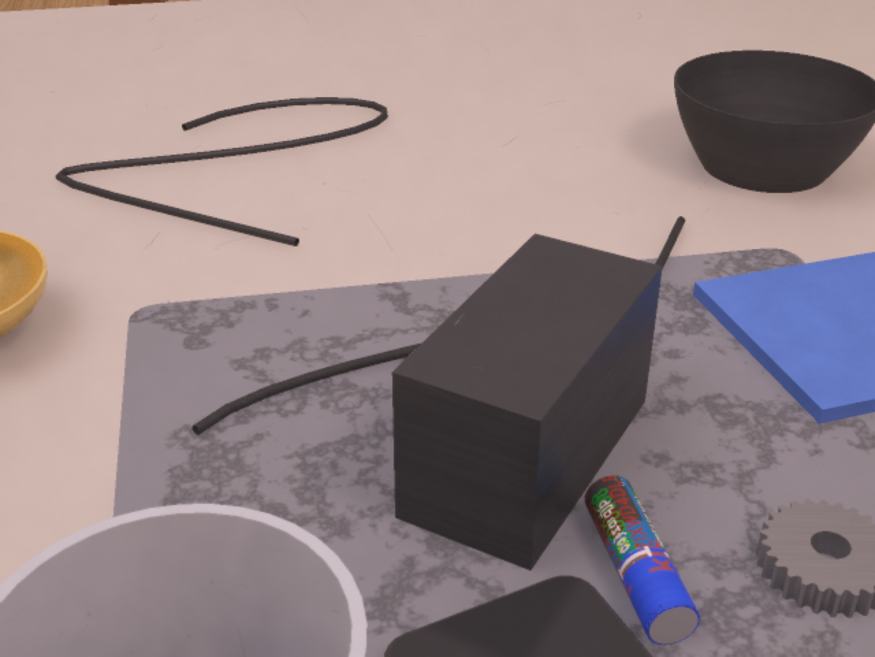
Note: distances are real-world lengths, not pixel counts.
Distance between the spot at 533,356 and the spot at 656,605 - 9.2 cm
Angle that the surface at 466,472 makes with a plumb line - 0°
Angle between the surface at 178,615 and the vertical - 6°
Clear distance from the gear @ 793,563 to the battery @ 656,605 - 3.4 cm
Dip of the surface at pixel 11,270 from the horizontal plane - 46°
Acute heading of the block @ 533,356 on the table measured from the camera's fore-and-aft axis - 29°
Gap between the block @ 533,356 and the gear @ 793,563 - 6.6 cm
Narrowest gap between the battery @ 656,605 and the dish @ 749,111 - 27.5 cm
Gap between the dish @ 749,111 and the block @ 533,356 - 20.3 cm
